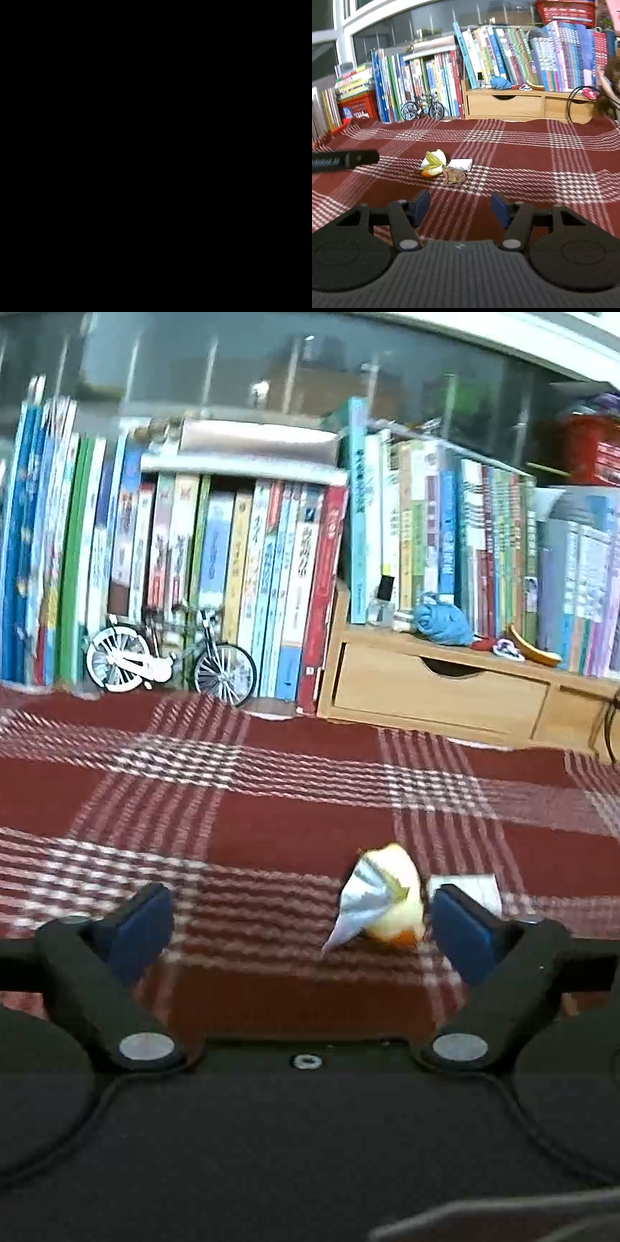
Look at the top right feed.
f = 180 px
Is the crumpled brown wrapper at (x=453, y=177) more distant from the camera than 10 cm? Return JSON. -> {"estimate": true}
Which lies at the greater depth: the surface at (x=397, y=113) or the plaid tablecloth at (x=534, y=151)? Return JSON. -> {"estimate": "surface at (x=397, y=113)"}
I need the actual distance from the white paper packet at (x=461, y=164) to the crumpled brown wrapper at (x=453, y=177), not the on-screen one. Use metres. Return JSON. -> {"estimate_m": 0.032}
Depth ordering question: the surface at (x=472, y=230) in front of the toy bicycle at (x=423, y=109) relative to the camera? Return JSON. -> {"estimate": true}
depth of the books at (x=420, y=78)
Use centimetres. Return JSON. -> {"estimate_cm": 57.9}
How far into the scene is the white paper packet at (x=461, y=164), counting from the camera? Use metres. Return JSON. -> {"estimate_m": 0.319}
